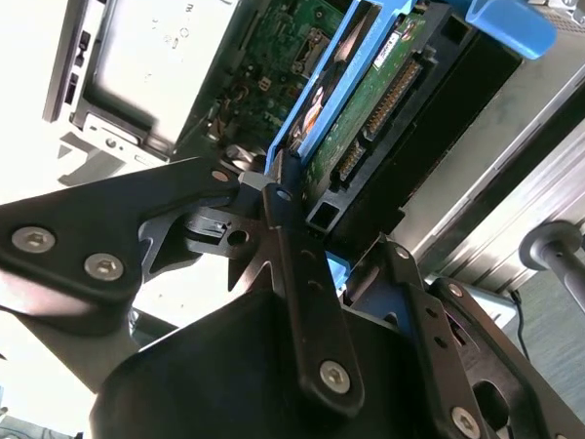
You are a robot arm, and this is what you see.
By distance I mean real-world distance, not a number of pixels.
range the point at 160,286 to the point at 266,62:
39.5 cm
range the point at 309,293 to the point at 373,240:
5.5 cm
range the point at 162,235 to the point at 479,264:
56.1 cm
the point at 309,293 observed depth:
8.2 cm
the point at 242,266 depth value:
11.3 cm
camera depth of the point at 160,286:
62.7 cm
